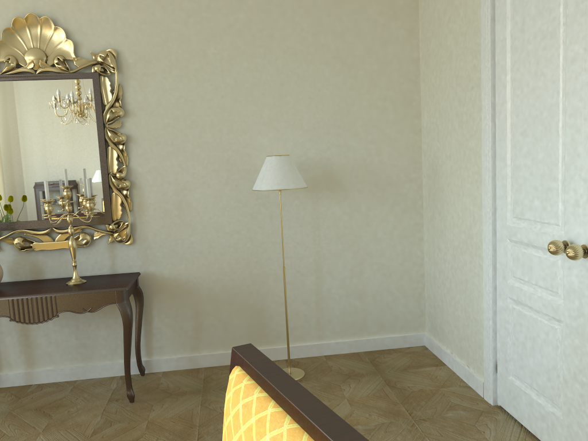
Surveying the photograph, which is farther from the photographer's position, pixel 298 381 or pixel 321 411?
pixel 298 381

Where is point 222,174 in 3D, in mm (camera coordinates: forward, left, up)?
(3722, 522, 334)

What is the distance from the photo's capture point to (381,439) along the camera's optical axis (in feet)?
8.95

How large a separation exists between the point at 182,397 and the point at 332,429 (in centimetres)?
283

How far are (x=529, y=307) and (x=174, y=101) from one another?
104 inches

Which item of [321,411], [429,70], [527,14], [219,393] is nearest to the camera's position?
[321,411]

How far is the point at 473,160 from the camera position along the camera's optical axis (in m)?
3.10

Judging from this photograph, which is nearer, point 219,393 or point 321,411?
point 321,411

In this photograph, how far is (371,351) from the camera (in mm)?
3994

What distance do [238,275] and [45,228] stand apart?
55.4 inches

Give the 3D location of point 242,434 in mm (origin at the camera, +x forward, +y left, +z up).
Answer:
(971, 99, -408)

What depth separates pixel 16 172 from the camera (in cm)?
349

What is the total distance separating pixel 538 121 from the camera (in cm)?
246

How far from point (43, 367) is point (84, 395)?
0.48m

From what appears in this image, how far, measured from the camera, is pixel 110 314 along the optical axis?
3.72 metres

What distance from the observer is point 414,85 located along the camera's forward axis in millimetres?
3844

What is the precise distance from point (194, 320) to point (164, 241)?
633 mm

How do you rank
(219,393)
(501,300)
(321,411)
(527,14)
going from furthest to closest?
(219,393)
(501,300)
(527,14)
(321,411)

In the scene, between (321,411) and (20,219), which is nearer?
(321,411)

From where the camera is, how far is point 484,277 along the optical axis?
9.90ft

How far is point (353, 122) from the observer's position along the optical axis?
381 centimetres

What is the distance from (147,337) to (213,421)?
1026 millimetres

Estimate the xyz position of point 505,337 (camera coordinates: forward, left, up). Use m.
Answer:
(2.88, -1.20, -0.67)
